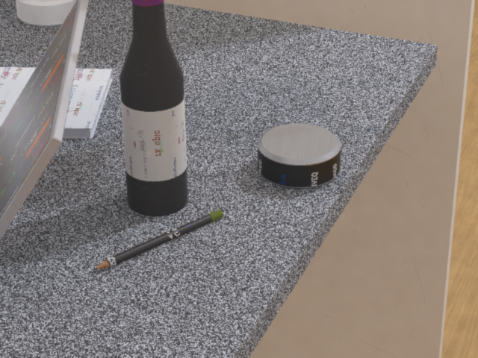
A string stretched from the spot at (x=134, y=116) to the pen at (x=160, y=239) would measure 0.12 m.
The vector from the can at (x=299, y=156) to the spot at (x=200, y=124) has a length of 0.17 m.
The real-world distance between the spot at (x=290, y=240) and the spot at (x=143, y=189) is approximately 0.15 m.
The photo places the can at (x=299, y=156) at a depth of 1.25 m.
